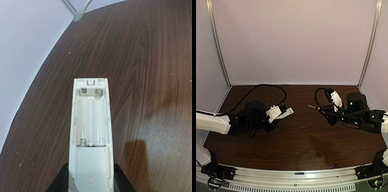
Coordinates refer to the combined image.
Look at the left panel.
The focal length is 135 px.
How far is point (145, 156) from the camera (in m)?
0.19
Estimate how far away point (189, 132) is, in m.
0.17
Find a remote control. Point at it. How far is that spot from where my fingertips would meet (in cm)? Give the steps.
Where the fingertips would meet: pixel (91, 169), depth ≈ 9.3 cm
Remote control: pixel (90, 128), depth ≈ 9.5 cm
Forward = object depth − fingertip depth = 9.5 − 9.3 = 0.2 cm
Right of the fingertips ≈ -0.1 cm
Down from the fingertips ≈ -3.3 cm
Straight-line distance = √(forward² + right² + down²) = √(0.2² + (-0.1)² + (-3.3)²) = 3.3 cm
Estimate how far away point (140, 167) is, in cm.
18.5
